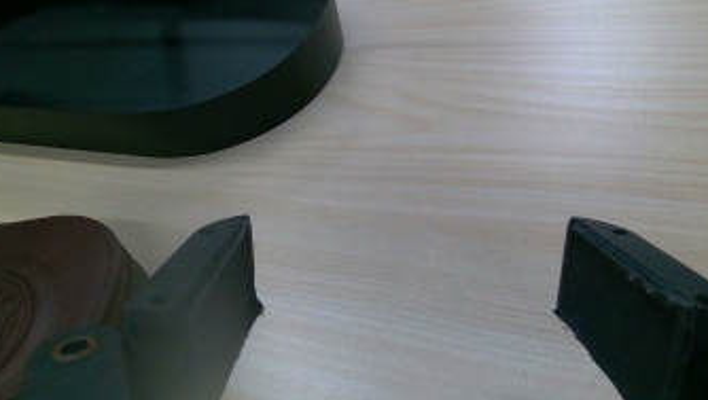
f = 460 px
The spot at pixel column 168, row 202 sits 0.21 m from the camera.
The z-distance from the camera to the spot at pixel column 242, row 30 is 0.29 m.
The distance of the spot at pixel column 206, row 9 from the spot at pixel column 499, row 170 is about 0.23 m.
The distance separating the spot at pixel column 168, row 202 and the spot at pixel column 448, row 337 is roughly 0.14 m.
Looking through the camera, the spot at pixel column 499, row 170 is about 0.19 m away.
Relative to the camera, the spot at pixel column 206, row 9 is deeper than the spot at pixel column 613, row 282 by 0.23 m.
The Euclidean distance from the spot at pixel column 613, row 282 to the spot at pixel column 395, row 191 measures 0.12 m.
